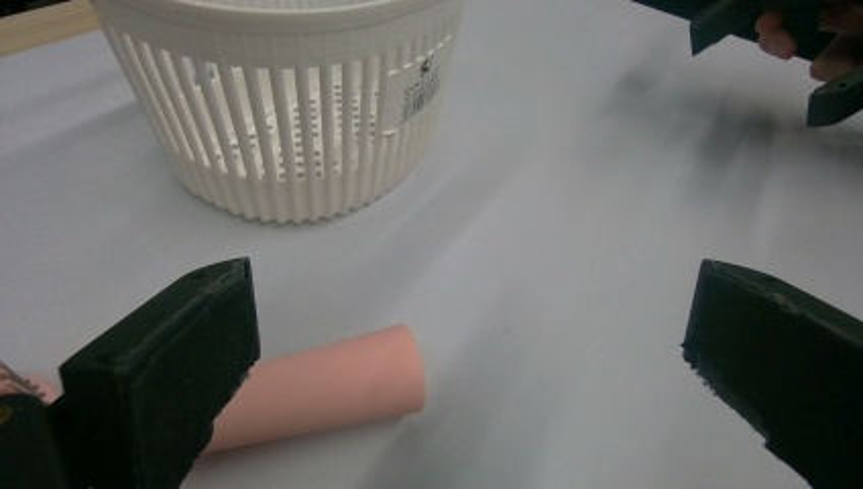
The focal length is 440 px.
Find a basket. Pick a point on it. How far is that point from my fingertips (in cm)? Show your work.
Where the fingertips would meet: pixel (469, 274), depth ≈ 11.4 cm
Basket: pixel (316, 137), depth ≈ 18.1 cm
Forward = object depth - fingertip depth = 18.1 - 11.4 = 6.7 cm
Right of the fingertips ≈ -5.7 cm
Down from the fingertips ≈ -5.1 cm
Distance = √(forward² + right² + down²) = √(6.7² + (-5.7)² + (-5.1)²) = 10.2 cm
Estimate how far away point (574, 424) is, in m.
0.171
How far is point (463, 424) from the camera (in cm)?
16.5
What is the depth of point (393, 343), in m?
0.147
